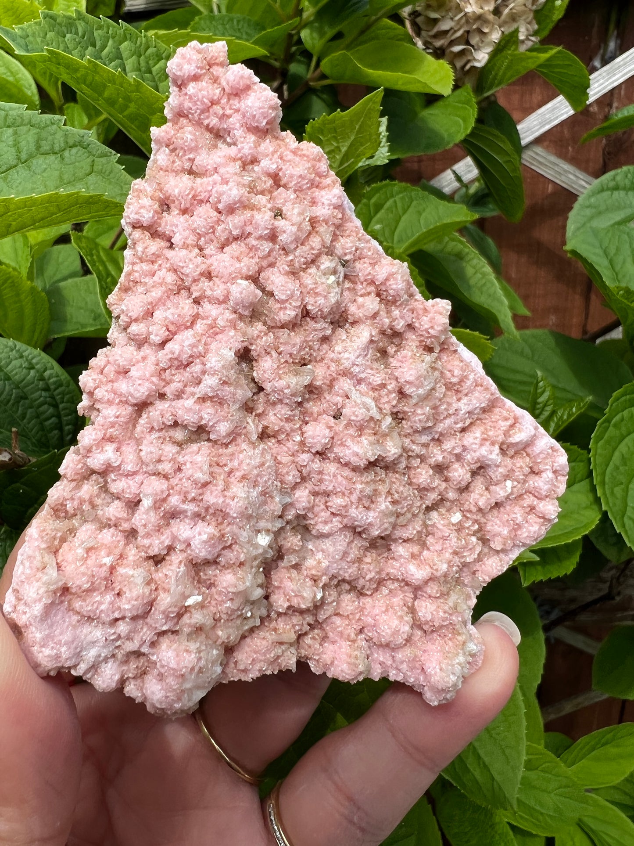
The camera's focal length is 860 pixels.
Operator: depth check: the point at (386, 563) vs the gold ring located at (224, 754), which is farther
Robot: The gold ring located at (224, 754)
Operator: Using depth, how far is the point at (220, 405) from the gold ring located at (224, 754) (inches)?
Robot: 2.8 inches
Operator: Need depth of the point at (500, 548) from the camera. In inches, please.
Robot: 5.5 inches
